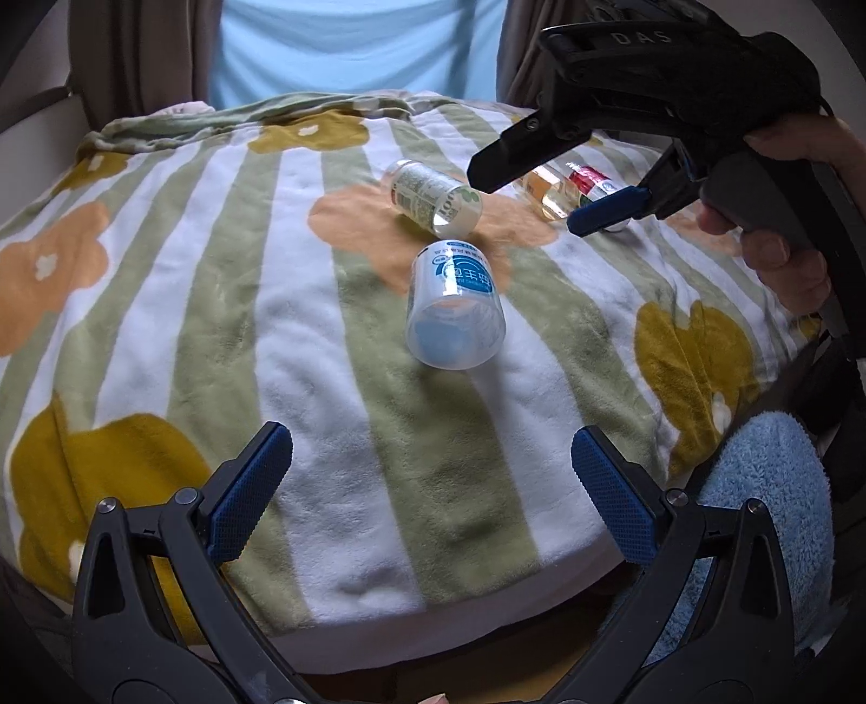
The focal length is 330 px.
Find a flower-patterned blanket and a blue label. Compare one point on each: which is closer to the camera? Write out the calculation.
Flower-patterned blanket: pixel (211, 279), depth ≈ 25.2 cm
Blue label: pixel (470, 274), depth ≈ 19.7 cm
Comparison: 19.7 < 25.2
Answer: blue label
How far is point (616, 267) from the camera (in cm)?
31.8
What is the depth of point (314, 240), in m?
0.307
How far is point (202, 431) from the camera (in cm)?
16.0
